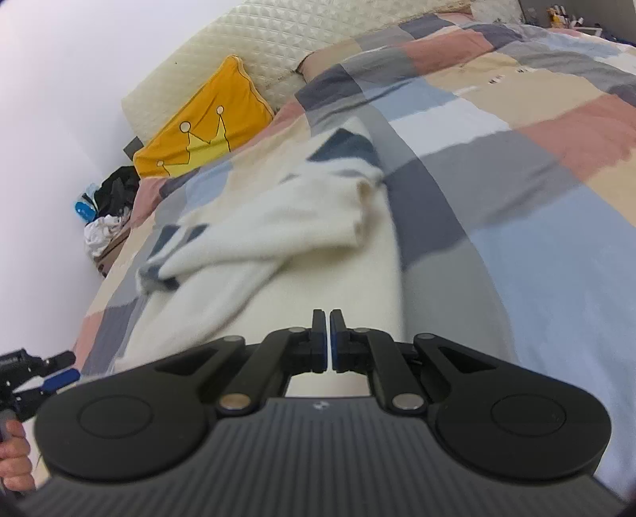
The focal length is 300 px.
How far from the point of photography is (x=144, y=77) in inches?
40.57

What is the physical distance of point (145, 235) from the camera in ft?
2.68

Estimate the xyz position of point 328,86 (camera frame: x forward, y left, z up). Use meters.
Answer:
(0.736, -0.011, 0.448)

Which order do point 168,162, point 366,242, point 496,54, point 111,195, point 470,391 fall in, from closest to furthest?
point 470,391 < point 366,242 < point 496,54 < point 168,162 < point 111,195

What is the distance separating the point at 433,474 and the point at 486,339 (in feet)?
0.54

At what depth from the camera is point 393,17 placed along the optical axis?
0.82 meters

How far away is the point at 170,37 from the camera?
0.93 metres

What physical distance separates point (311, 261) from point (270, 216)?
68 mm

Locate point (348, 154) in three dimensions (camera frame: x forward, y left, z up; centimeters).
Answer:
(39.0, -3.2, 12.7)

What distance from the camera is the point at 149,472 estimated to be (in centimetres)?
3.2

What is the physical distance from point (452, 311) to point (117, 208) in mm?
1463

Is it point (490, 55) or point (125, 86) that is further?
point (125, 86)

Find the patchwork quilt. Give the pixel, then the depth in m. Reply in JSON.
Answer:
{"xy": [517, 167], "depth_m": 0.285}

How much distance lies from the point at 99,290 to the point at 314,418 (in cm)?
96.0

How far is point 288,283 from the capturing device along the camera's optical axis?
290 mm

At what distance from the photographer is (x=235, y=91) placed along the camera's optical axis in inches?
36.26

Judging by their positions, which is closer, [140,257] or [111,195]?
[140,257]

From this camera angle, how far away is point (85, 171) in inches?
48.94
